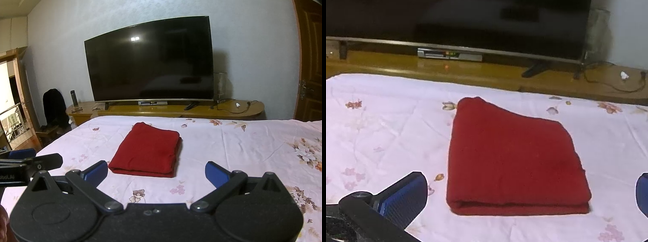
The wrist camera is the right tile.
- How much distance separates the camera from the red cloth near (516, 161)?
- 49.9 cm
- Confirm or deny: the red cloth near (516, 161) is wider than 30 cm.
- nope
